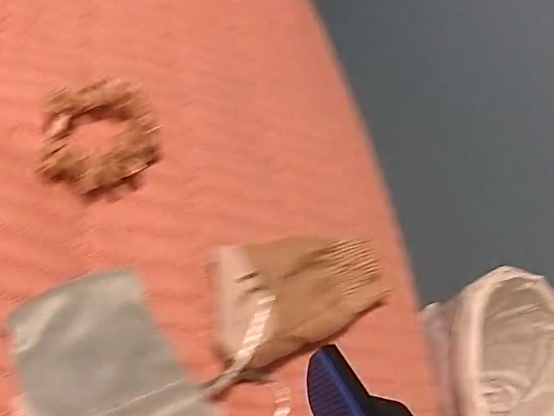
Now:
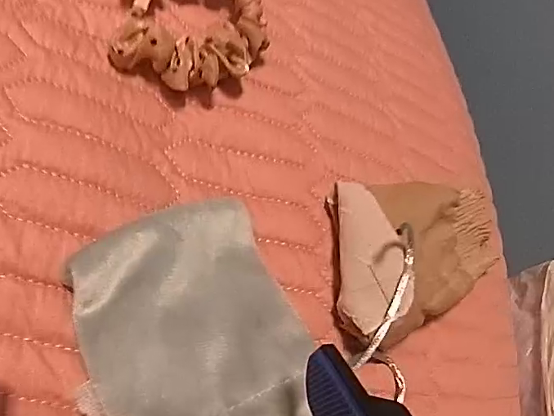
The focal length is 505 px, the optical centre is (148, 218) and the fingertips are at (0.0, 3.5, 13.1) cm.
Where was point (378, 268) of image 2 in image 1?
[240, 308]
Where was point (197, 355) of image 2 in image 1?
[94, 376]
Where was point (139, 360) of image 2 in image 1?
[54, 380]
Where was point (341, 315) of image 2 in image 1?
[218, 345]
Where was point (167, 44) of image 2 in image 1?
[78, 157]
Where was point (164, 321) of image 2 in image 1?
[72, 354]
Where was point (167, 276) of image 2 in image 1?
[76, 324]
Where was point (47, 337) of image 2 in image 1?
out of view
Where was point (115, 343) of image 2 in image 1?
[38, 370]
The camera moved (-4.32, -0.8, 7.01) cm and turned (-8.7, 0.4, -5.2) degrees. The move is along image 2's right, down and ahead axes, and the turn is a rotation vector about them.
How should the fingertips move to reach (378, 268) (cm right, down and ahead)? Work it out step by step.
Match in image 1: (240, 308)
Lens distortion: too large to triangulate
Estimated depth ≈ 16.9 cm
Right of the camera ≈ 8.4 cm
Down from the camera ≈ 1.8 cm
From the fingertips = (right, down, depth) − fingertips = (8.4, 1.8, 16.9) − (0.0, 3.5, 13.1) = (8.4, -1.7, 3.8) cm
Between the fingers? no
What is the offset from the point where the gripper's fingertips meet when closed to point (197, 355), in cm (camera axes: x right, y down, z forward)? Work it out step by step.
Match in image 1: (94, 376)
Lens distortion: small
Corrected for the turn = (94, 376) rotated by (8.7, -0.4, 5.2) degrees = (82, 290)
Parallax in x = 82 − 197 = -115 px
Pixels from centre = 82 − 148 = -66 px
Depth = (focal length × move right − pixels from centre × move ahead) ÷ parallax = (505 × (-4.32) − (-66) × 7.01) ÷ (-115) = (-2181.6 − (-462.66)) ÷ (-115) = -1718.94 ÷ (-115) = 14.9 cm
Right of the camera = (x − centre x) × depth ÷ focal length = (197 − 148) × 14.9 ÷ 505 = 1.4 cm
Down from the camera = (y − centre y) × depth ÷ focal length = (355 − 218) × 14.9 ÷ 505 = 4.0 cm
From the fingertips = (right, down, depth) − fingertips = (1.4, 4.0, 14.9) − (0.0, 3.5, 13.1) = (1.4, 0.5, 1.8) cm
Between the fingers? no
